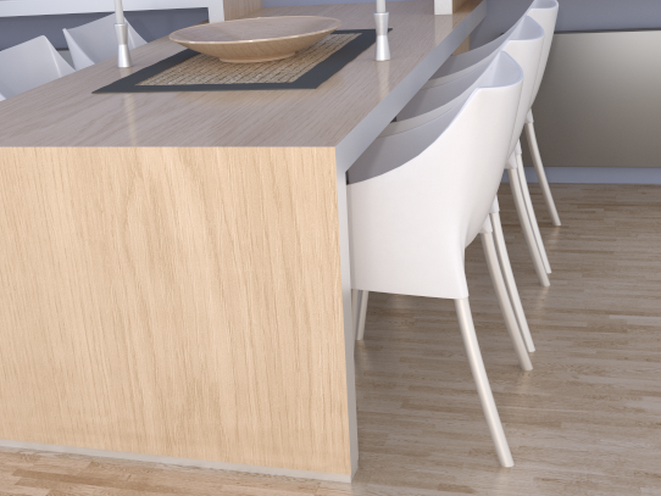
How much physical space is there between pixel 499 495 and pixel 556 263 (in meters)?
1.39

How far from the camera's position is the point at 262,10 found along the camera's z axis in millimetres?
4278

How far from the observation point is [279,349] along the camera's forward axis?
219cm

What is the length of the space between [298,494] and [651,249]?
1778 millimetres

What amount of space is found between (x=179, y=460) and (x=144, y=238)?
52cm

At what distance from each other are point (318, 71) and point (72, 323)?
3.15 feet

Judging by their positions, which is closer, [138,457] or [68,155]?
[68,155]

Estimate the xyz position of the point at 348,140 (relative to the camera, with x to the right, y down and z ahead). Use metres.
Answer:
(0.03, -0.21, 2.12)

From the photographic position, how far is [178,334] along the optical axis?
2243mm

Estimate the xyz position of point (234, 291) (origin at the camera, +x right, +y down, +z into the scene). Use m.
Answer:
(-0.19, 0.09, 2.18)

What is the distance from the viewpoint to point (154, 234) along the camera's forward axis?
2180mm

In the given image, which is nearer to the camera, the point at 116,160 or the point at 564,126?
the point at 116,160

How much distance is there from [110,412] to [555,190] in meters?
2.37

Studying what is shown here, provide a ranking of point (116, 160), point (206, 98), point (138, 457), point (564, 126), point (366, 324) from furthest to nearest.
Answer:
1. point (564, 126)
2. point (366, 324)
3. point (206, 98)
4. point (138, 457)
5. point (116, 160)

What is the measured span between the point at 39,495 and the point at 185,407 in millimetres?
364

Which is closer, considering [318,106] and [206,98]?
[318,106]

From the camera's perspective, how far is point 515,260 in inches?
138

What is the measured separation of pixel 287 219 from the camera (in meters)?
2.10

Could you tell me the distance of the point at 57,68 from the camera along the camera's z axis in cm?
340

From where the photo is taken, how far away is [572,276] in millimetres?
3349

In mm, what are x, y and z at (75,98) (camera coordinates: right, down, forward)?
(-643, -379, 2693)

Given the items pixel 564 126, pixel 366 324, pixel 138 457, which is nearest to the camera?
pixel 138 457

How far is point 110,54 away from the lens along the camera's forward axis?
3866 mm
